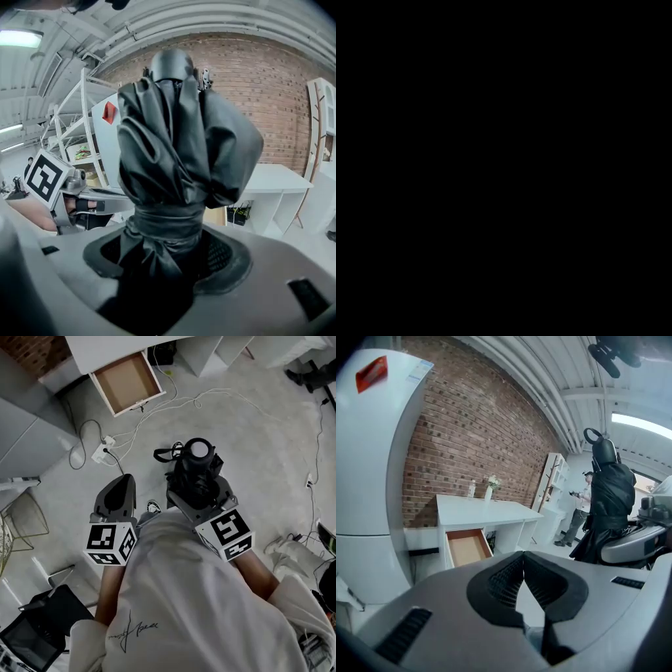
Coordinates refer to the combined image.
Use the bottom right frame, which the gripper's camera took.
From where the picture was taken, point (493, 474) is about 1.31 m away.
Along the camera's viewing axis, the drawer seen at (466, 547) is 0.74 m out.
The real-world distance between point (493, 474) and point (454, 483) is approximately 0.51 m.
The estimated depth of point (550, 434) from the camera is 1.73 m.
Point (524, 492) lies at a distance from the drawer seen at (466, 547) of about 1.44 m.
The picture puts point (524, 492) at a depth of 1.87 m.
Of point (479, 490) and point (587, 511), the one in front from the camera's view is point (479, 490).
